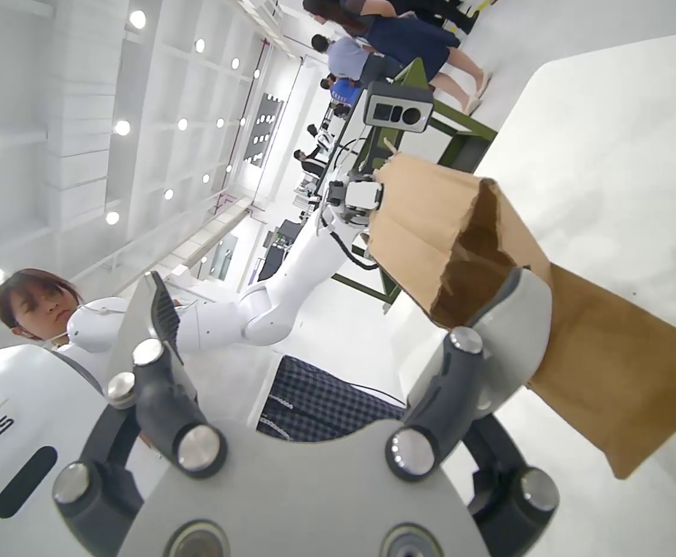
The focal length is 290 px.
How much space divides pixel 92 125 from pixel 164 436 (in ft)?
15.913

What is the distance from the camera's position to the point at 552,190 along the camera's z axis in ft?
1.168

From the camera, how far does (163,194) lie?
4.846 metres

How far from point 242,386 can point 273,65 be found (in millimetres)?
6448

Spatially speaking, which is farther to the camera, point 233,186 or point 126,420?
point 233,186

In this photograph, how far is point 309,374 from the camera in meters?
0.797

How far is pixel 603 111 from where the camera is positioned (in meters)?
0.313

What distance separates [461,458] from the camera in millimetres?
358

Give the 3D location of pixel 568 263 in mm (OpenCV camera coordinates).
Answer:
(246, -15, 307)

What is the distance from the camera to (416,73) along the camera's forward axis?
0.672 meters

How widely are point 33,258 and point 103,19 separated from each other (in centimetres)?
305.0

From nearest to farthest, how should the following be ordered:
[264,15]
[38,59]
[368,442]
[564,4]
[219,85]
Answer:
[368,442], [564,4], [38,59], [264,15], [219,85]

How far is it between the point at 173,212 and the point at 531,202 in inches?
247.50

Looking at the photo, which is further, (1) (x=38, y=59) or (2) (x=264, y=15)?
(2) (x=264, y=15)

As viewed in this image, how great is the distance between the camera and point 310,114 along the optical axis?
16.964 feet

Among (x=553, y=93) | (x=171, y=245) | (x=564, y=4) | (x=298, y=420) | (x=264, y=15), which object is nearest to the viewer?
(x=553, y=93)

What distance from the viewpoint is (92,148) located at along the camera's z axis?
330.4cm

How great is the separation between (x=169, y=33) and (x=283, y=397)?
5.115 metres

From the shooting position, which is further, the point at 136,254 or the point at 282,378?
the point at 136,254

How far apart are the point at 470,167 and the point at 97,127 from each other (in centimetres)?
459.5

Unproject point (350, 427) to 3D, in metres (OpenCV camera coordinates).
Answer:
(0.026, 0.368, 0.726)

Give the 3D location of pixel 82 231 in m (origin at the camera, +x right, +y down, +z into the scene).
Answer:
(-3.684, -0.651, 3.679)

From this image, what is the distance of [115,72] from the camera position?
310.2cm
